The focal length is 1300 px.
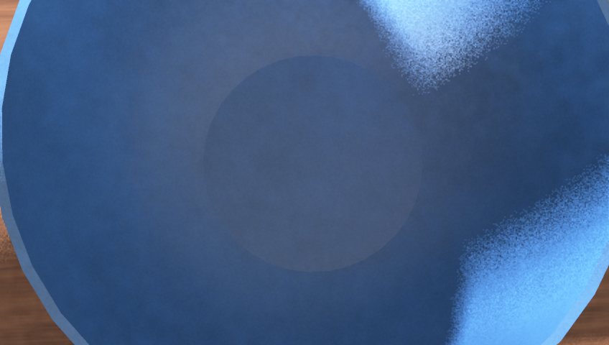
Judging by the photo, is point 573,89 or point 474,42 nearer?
point 573,89

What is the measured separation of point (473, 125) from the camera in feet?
1.428

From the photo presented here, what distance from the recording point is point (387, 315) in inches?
16.65

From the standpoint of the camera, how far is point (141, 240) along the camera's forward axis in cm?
42.3

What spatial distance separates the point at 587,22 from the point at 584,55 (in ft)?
0.039

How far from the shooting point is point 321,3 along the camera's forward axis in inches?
17.44

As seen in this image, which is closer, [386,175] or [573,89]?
[573,89]

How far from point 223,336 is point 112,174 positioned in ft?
0.210

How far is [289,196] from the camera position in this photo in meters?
0.439

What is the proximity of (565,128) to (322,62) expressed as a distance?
89 millimetres

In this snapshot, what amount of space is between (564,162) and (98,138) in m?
0.149

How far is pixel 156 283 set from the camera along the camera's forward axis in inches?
16.40

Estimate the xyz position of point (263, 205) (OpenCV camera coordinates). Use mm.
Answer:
(-14, 11, 439)

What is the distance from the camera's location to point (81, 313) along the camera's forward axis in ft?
1.236

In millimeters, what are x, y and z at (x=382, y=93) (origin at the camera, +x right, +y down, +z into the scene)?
(27, -27, 445)

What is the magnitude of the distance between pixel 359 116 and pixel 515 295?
0.086 meters

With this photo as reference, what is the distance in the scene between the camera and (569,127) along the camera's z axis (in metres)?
0.404

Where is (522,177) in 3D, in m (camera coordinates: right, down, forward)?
(0.071, 0.002, 0.419)

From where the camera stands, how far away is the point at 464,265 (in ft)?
1.386

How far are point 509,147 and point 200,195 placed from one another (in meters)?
0.105
